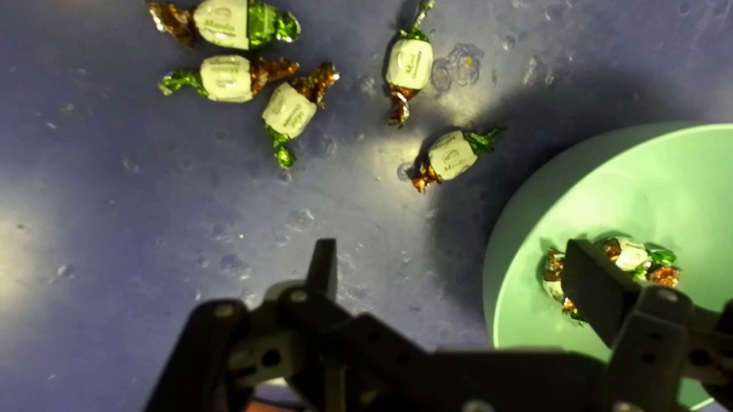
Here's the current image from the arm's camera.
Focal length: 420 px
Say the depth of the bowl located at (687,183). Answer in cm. 24.3 cm
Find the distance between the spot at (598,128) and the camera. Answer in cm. 23.3 cm
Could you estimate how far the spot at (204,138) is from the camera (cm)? 21.7 cm
